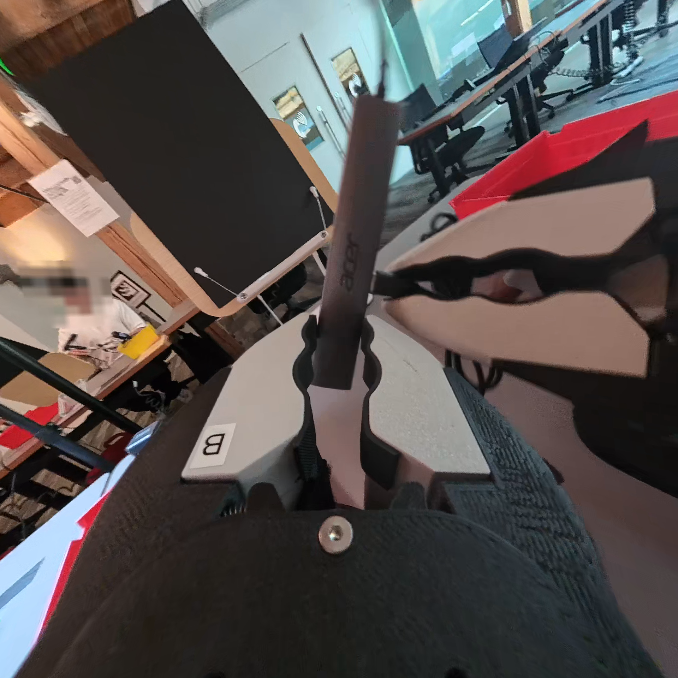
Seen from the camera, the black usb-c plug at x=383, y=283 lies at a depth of 13.2 cm.
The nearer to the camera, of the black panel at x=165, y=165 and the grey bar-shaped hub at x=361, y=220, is the grey bar-shaped hub.
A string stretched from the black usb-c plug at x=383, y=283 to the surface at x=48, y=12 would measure 470.4 cm.
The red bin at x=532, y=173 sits 49.9 cm from the camera.
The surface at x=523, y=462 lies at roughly 6.7 cm from the camera.
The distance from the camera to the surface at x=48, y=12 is 260.9 cm.
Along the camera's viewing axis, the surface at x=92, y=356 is 185.3 cm out.
